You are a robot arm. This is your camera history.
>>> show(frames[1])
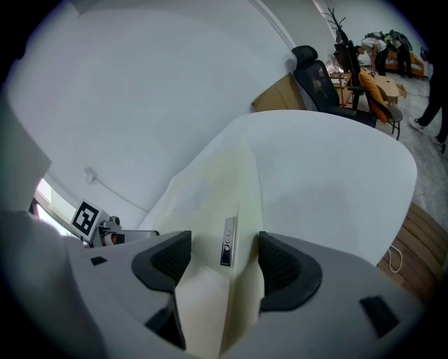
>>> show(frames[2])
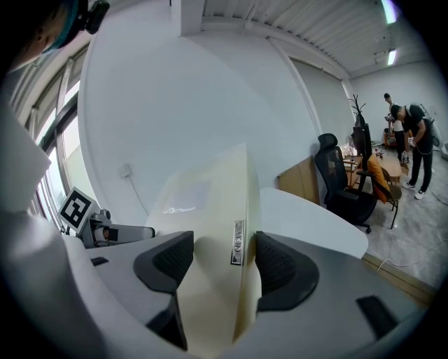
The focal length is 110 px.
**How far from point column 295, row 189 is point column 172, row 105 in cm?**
approx 122.7 cm

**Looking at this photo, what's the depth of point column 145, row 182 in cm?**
The depth is 61.7 cm.

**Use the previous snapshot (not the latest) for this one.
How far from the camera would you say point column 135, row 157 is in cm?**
Approximately 49.4 cm.

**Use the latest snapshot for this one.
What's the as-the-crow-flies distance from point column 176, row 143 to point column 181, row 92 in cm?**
I'd say 38.6 cm.

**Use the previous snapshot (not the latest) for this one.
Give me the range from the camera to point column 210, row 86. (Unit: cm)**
49.2 cm or so.

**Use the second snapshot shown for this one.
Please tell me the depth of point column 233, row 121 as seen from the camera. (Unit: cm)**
I'd say 71.8 cm.

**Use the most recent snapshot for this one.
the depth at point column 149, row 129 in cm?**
Roughly 58.2 cm.

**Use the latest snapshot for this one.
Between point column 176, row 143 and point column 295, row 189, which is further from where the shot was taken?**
That's point column 295, row 189.

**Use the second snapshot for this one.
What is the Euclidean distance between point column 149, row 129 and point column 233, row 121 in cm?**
About 59.6 cm, straight-line.

